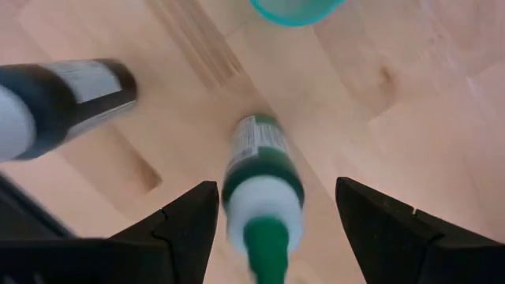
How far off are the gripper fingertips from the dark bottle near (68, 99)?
95 millimeters.
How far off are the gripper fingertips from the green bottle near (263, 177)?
16 millimeters.
